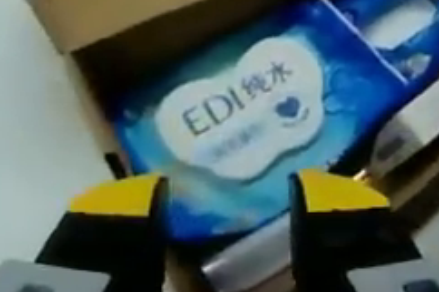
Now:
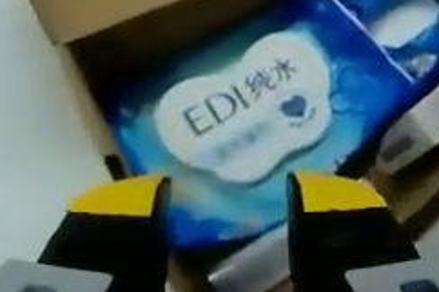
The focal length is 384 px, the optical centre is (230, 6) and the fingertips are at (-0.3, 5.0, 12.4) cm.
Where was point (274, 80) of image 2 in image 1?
[269, 83]
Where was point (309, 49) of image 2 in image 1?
[304, 53]
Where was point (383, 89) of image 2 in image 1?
[376, 90]
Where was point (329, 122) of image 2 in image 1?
[321, 122]
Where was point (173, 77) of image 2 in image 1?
[174, 80]
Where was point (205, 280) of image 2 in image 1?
[200, 272]
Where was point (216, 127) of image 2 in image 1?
[213, 128]
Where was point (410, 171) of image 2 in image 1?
[404, 169]
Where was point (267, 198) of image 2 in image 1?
[262, 195]
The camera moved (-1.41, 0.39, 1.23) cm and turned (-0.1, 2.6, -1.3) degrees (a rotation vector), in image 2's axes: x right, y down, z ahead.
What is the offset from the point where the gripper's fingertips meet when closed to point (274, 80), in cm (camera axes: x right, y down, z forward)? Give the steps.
Same point in image 1: (269, 83)
Lens distortion: small
Without the rotation = (269, 83) rotated by (0.1, -2.6, 1.3) degrees = (250, 83)
Parallax in x = 250 − 274 = -24 px
Pixels from centre = 250 − 230 = 20 px
Depth = (focal length × move right − pixels from centre × move ahead) ÷ parallax = (384 × (-1.41) − 20 × 1.23) ÷ (-24) = (-541.44 − 24.6) ÷ (-24) = -566.04 ÷ (-24) = 23.6 cm
Right of the camera ≈ 2.8 cm
Down from the camera ≈ 4.7 cm
From the fingertips = (right, down, depth) − fingertips = (2.8, 4.7, 23.6) − (-0.3, 5.0, 12.4) = (3.1, -0.3, 11.2) cm
If I closed now, would that point be between the fingertips? no
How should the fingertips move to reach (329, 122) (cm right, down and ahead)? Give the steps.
Same point in image 1: (321, 122)
Lens distortion: small
Without the rotation = (321, 122) rotated by (0.1, -2.6, 1.3) degrees = (300, 122)
Parallax in x = 300 − 329 = -29 px
Pixels from centre = 300 − 230 = 70 px
Depth = (focal length × move right − pixels from centre × move ahead) ÷ parallax = (384 × (-1.41) − 70 × 1.23) ÷ (-29) = (-541.44 − 86.1) ÷ (-29) = -627.54 ÷ (-29) = 21.6 cm
Right of the camera ≈ 5.9 cm
Down from the camera ≈ 6.9 cm
From the fingertips = (right, down, depth) − fingertips = (5.9, 6.9, 21.6) − (-0.3, 5.0, 12.4) = (6.2, 1.9, 9.2) cm
If I closed now, would that point be between the fingertips? no
